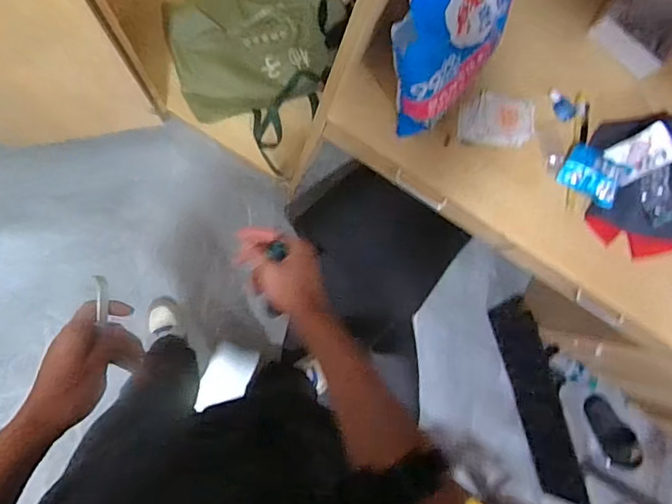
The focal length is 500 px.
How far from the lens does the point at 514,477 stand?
1.453m

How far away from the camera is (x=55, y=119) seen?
1.206 m

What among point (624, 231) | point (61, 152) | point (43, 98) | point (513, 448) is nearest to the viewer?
point (624, 231)

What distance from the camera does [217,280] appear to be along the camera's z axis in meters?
1.395

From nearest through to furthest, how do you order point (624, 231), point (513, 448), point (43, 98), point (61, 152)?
point (624, 231)
point (43, 98)
point (61, 152)
point (513, 448)

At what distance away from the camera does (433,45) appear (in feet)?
1.921

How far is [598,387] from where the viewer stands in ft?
4.893

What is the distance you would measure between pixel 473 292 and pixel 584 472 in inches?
21.50

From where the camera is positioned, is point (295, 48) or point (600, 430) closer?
point (295, 48)

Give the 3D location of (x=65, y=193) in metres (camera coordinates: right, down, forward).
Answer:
(-0.707, -0.153, 1.313)

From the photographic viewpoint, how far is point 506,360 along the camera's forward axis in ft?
4.756

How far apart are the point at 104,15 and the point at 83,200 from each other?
2.114 feet

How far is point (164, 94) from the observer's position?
50.32 inches

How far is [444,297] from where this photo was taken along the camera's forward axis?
4.738 feet

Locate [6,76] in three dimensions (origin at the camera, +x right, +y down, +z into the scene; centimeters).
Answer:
(-71.1, -38.0, 108.0)

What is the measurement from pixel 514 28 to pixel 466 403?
101.2cm

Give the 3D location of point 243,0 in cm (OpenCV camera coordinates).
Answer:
(-24.9, -67.7, 133.4)

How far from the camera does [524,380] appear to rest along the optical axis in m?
1.422

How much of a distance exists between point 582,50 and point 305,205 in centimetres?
81.9

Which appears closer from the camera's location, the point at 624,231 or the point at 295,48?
the point at 624,231

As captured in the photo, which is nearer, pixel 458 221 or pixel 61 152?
pixel 458 221

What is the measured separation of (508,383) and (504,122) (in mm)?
910

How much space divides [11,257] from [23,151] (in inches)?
11.04
